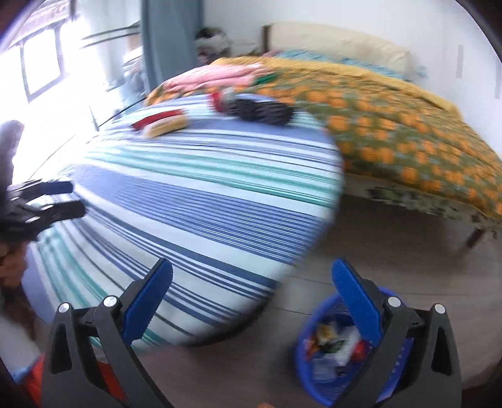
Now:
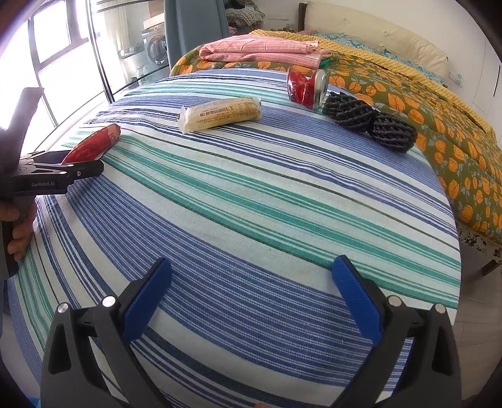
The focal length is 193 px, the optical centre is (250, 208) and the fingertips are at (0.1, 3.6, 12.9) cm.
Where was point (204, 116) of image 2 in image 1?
[154, 128]
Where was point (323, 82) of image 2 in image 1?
[231, 94]
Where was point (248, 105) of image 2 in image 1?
[182, 118]
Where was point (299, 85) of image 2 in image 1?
[216, 100]
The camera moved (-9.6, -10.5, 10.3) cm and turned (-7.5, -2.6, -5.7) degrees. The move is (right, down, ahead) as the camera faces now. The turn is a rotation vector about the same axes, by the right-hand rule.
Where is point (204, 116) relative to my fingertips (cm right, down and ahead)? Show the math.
In image 1: (154, 128)
Lens distortion: too large to triangulate
Estimated depth ≈ 19.3 cm
Right of the camera ≈ -5.1 cm
Down from the camera ≈ -10.1 cm
From the fingertips = (right, down, depth) - fingertips = (-5.1, -10.1, 19.3) - (0.1, 3.6, 12.9) = (-5.2, -13.7, 6.4) cm
Between the fingers? no
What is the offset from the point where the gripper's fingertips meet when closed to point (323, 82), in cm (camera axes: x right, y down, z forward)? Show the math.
In image 1: (231, 94)
Lens distortion: too large to triangulate
Estimated depth ≈ 19.8 cm
Right of the camera ≈ 9.4 cm
Down from the camera ≈ -16.2 cm
From the fingertips = (right, down, depth) - fingertips = (9.4, -16.2, 19.8) - (0.1, 3.6, 12.9) = (9.3, -19.8, 6.9) cm
Between the fingers? no
